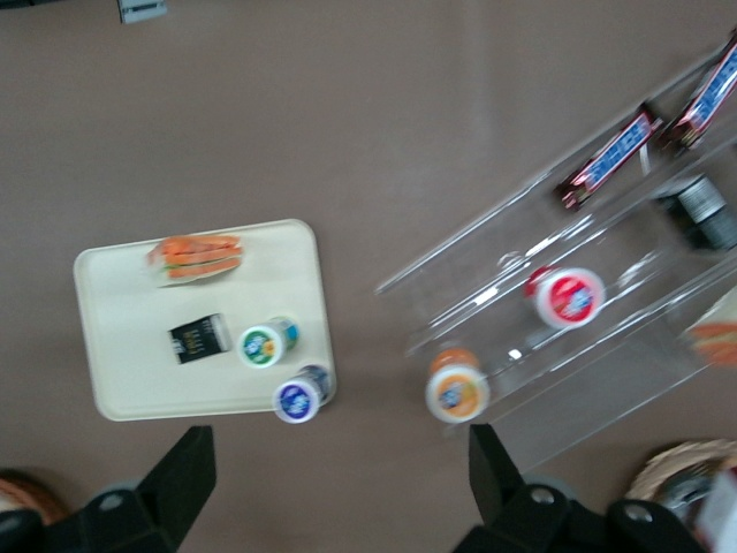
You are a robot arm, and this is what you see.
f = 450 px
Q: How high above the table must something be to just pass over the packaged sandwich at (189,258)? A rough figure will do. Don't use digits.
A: Eleven centimetres
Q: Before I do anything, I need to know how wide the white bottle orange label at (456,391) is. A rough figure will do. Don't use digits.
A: Six centimetres
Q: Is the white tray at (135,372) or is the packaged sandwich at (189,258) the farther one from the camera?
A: The white tray
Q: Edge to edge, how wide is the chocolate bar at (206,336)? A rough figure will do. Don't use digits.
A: Five centimetres
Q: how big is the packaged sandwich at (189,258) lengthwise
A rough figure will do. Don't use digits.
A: Twelve centimetres
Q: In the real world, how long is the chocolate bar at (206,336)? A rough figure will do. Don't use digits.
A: Eight centimetres
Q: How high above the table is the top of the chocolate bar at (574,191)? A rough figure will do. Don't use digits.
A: Five centimetres
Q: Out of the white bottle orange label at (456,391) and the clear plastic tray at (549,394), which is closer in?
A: The white bottle orange label
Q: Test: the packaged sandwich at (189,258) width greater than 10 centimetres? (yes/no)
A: No
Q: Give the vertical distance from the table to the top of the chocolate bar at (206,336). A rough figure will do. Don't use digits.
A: Three centimetres
